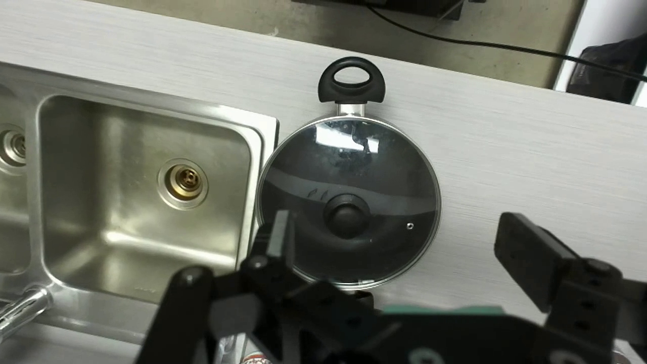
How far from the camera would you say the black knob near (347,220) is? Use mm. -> 449
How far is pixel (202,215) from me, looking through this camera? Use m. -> 0.865
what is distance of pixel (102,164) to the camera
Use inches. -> 32.9
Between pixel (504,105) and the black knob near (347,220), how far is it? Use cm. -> 30.3
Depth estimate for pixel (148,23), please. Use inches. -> 21.8
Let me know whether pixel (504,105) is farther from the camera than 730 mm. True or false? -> false
